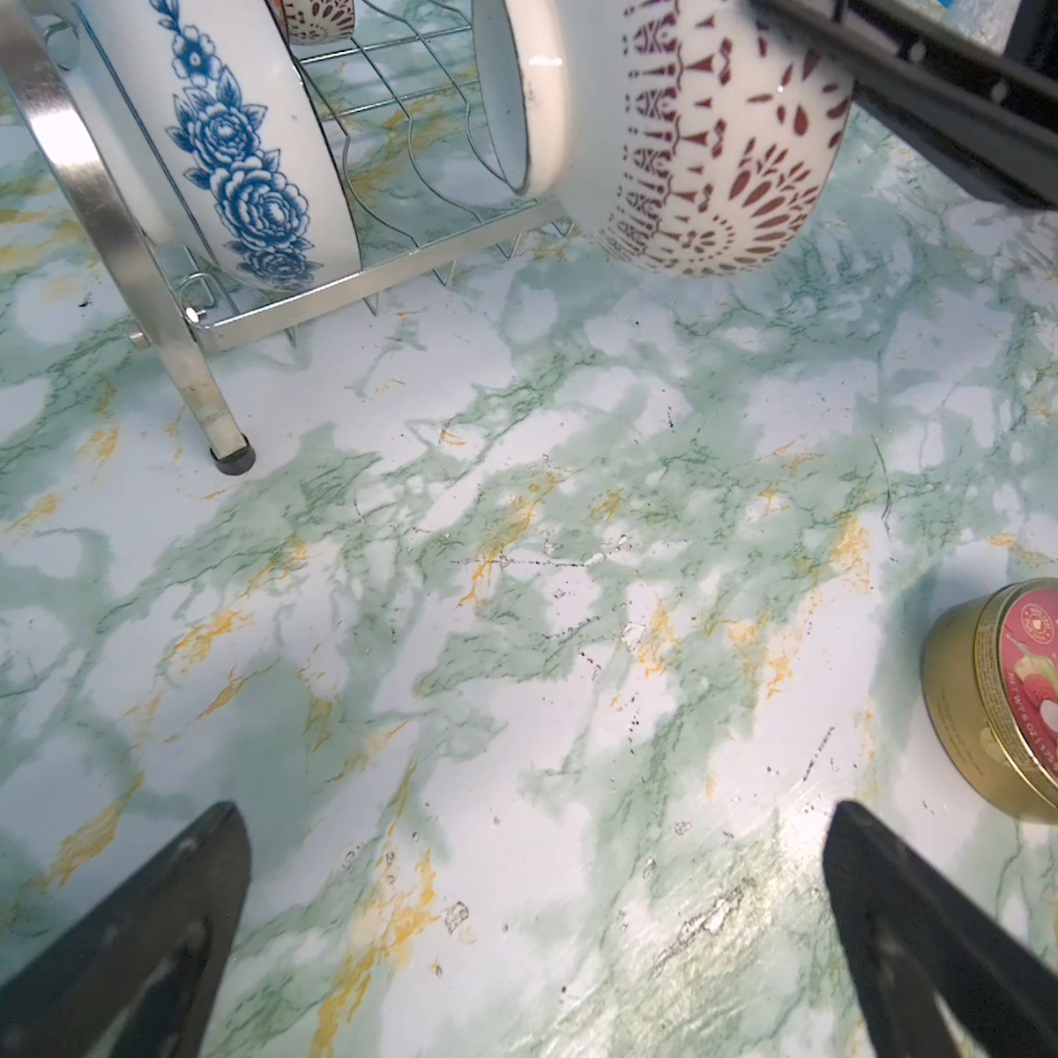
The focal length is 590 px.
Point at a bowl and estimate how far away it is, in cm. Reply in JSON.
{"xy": [218, 97], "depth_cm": 16.0}
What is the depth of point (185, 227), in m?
0.19
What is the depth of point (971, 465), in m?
0.35
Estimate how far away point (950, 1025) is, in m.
0.08
